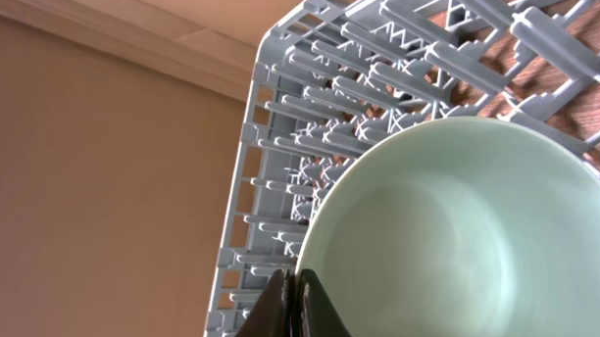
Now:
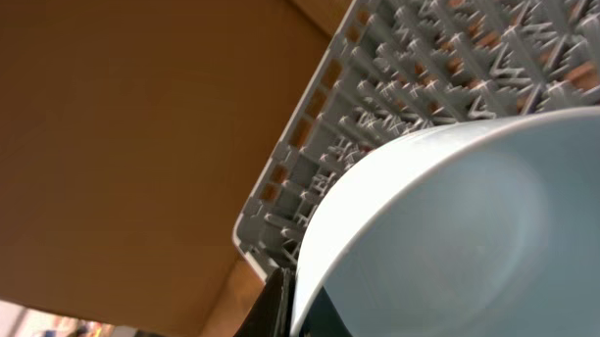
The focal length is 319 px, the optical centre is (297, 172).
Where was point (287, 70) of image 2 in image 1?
[225, 153]
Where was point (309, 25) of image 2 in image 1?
[233, 104]
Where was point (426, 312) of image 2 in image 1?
out of view
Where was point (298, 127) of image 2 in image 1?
[237, 226]
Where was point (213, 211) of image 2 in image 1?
[192, 317]
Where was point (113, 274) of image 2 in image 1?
out of view
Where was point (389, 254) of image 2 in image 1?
out of view
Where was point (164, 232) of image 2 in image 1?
out of view
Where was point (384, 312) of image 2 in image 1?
out of view
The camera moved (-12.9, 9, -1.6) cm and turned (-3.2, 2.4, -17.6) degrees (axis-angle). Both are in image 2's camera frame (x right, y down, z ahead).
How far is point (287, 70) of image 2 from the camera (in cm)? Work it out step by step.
In image 1: (225, 153)
Lens distortion: small
Without the rotation = (225, 153) rotated by (3.2, -2.4, 17.6) degrees = (223, 112)
Disparity in x = 223 - 287 = -64 px
Pixels from centre = 223 - 297 = -74 px
Depth = (focal length * move right - pixels from centre * move ahead) / disparity = (319 * (-12.9) - (-74) * (-1.6)) / (-64) = (-4115.1 - 118.4) / (-64) = -4233.5 / (-64) = 66.1 cm
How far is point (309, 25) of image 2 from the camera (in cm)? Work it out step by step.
In image 1: (233, 104)
Lens distortion: small
Without the rotation = (233, 104) rotated by (3.2, -2.4, 17.6) degrees = (245, 66)
Disparity in x = 245 - 309 = -64 px
Pixels from centre = 245 - 297 = -52 px
Depth = (focal length * move right - pixels from centre * move ahead) / disparity = (319 * (-12.9) - (-52) * (-1.6)) / (-64) = (-4115.1 - 83.2) / (-64) = -4198.3 / (-64) = 65.6 cm
